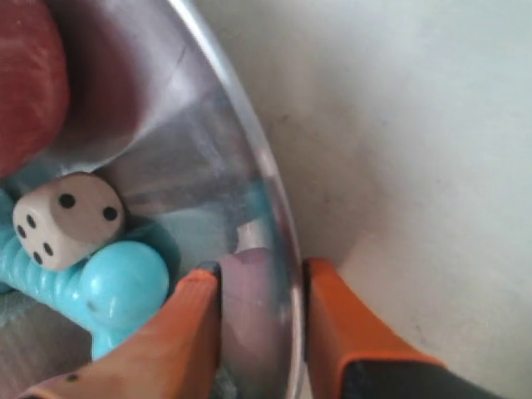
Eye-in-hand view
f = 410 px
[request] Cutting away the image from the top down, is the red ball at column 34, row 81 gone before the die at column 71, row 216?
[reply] yes
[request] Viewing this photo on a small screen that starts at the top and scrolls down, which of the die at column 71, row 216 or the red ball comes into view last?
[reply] the die
